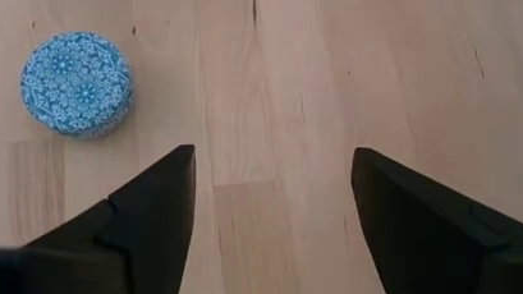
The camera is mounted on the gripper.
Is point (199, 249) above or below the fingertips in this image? Below.
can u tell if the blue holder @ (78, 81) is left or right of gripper Left.
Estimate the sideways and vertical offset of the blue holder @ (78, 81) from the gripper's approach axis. 10 centimetres left and 2 centimetres down.
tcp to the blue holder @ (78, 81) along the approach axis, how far Around 13 centimetres.
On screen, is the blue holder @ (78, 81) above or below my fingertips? Above.
